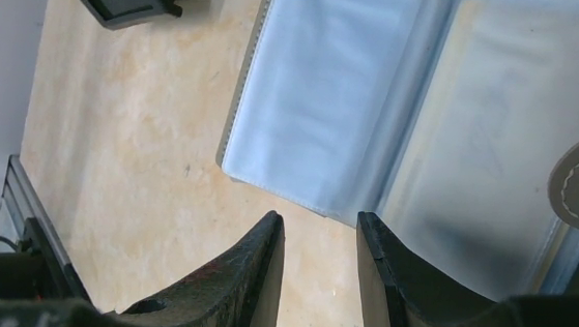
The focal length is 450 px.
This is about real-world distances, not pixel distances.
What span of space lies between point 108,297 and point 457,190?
0.34 m

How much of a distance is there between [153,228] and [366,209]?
209 millimetres

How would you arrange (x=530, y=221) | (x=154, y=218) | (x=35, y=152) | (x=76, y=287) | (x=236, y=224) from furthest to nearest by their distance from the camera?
(x=35, y=152) > (x=76, y=287) > (x=154, y=218) > (x=236, y=224) > (x=530, y=221)

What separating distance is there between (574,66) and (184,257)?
0.803ft

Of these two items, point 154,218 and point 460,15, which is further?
point 154,218

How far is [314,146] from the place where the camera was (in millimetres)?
169

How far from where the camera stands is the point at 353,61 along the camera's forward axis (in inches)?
6.34

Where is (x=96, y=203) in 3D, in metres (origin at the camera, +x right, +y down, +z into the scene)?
(-0.176, 0.037, 0.431)

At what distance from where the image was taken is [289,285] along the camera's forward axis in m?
0.21

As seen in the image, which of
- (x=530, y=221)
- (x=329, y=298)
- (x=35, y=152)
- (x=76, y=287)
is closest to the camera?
(x=530, y=221)

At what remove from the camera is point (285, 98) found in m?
0.17

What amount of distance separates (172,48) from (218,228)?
14.8cm

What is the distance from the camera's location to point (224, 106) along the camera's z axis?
0.27 metres

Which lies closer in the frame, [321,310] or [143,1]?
[321,310]

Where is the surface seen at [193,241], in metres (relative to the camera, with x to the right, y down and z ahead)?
(-0.059, 0.049, 0.287)

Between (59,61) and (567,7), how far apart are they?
59.5 cm

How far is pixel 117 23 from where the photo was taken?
0.34 m

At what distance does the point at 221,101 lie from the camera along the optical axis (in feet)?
0.91

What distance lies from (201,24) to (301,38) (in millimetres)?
160

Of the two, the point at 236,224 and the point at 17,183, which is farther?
the point at 17,183

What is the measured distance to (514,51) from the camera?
0.13m

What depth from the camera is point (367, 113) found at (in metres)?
0.16

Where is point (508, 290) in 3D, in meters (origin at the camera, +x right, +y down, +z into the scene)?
(0.064, 0.037, 0.124)
